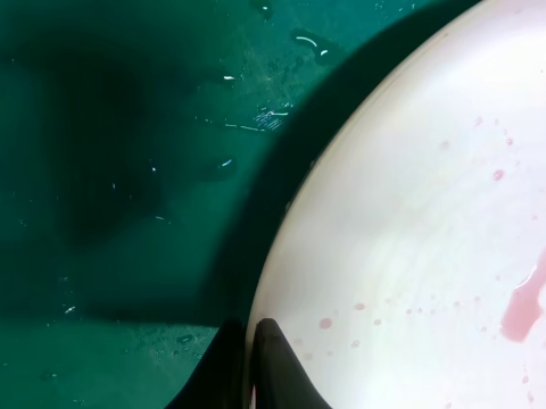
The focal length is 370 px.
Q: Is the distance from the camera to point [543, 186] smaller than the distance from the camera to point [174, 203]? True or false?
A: false
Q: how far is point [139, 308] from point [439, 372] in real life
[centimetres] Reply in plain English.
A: Straight line: 9.7 cm.
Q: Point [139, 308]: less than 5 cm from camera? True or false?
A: false
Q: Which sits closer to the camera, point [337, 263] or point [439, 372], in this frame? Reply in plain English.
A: Closer: point [337, 263]
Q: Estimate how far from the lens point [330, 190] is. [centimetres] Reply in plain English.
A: Looks like 9.6 cm.
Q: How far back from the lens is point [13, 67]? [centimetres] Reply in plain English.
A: It's roughly 7.2 cm from the lens.
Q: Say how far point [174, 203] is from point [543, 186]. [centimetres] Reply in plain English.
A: Close to 10.7 cm.
